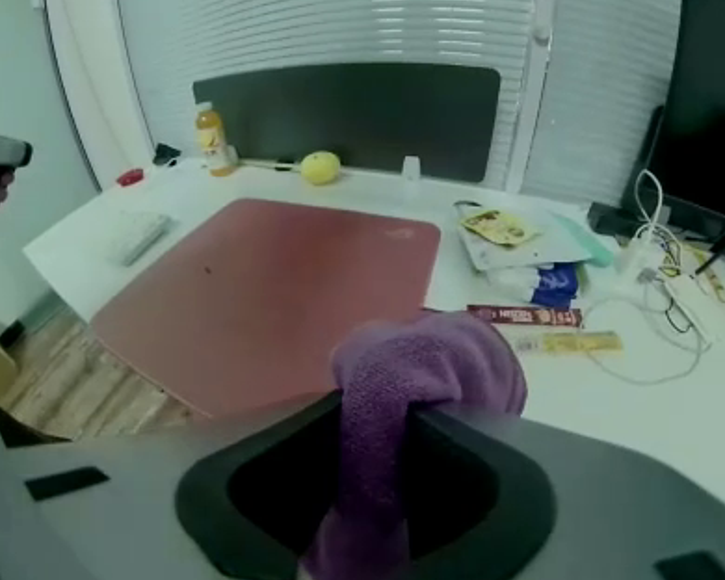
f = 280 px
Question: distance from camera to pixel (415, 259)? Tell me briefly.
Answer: 39.9 cm or so.

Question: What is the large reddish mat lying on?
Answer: The white table

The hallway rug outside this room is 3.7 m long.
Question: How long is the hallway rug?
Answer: 3.7 m

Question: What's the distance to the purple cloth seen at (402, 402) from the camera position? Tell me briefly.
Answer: 9.5 cm from the camera.

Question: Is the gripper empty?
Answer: No, the gripper is holding a cloth.

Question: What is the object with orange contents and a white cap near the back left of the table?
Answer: It is a bottle with an orange-coloured drink in it.

